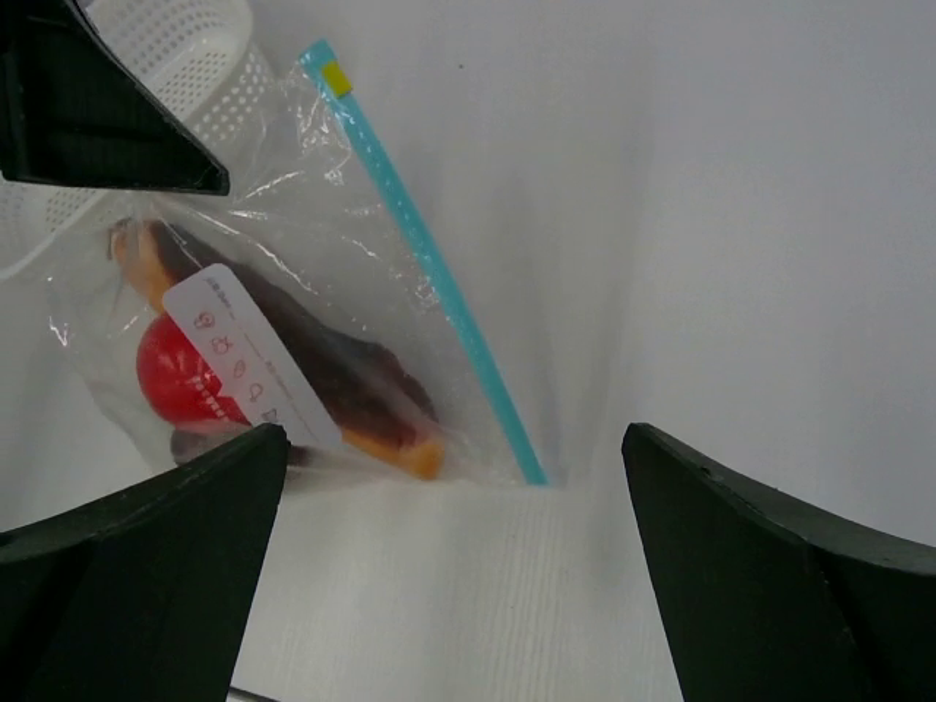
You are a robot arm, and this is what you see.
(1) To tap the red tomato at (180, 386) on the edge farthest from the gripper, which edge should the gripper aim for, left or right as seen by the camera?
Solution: left
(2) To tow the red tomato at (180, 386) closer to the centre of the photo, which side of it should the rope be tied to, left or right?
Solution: right
